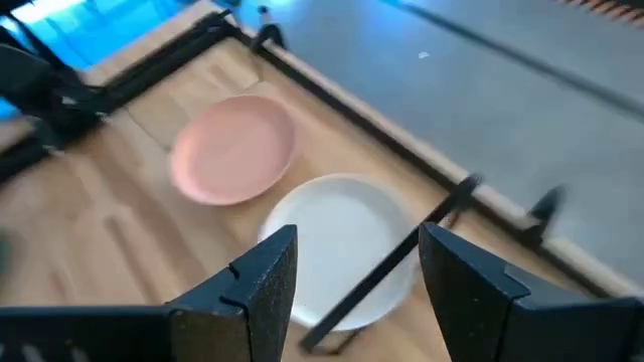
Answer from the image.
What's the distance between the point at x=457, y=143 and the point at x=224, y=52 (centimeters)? 116.6 cm or so.
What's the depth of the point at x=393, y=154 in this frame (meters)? Approximately 0.515 m.
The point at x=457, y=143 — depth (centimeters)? Close to 151.9 cm.
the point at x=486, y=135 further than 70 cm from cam Yes
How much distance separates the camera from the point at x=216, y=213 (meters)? Roughly 0.508 m.
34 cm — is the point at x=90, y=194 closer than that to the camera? No
